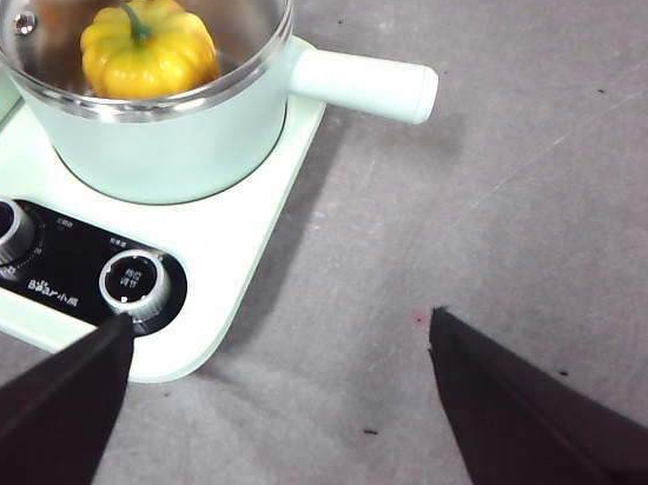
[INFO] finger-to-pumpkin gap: 23.6 cm
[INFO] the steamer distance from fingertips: 16.4 cm
